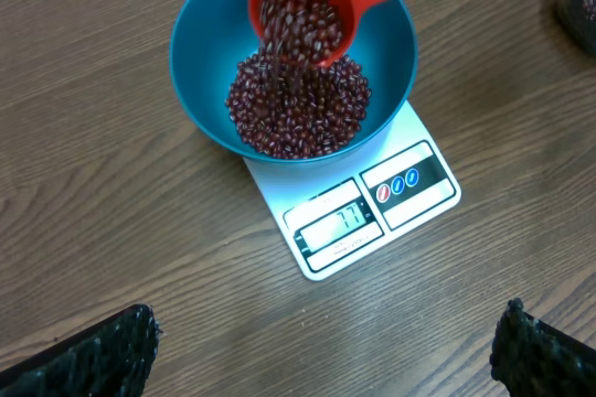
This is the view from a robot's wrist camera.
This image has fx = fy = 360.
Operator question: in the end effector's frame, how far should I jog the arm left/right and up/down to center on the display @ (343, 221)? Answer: 1.0 centimetres right, then 7.5 centimetres down
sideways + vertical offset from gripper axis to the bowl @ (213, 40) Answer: 9.2 centimetres left, then 6.2 centimetres up
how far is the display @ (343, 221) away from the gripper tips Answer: about 20.5 centimetres
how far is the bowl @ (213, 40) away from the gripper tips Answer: about 25.9 centimetres
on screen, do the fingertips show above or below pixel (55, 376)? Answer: above
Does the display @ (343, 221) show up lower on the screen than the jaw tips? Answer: no
